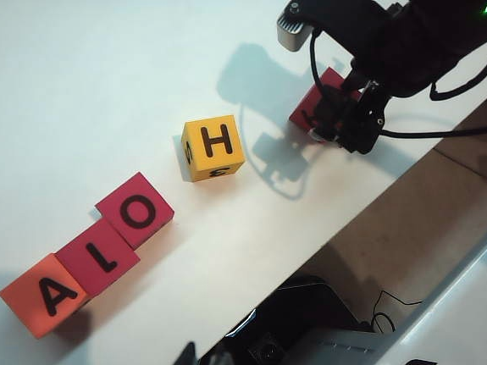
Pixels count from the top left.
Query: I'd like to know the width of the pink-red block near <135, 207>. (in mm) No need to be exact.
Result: 49
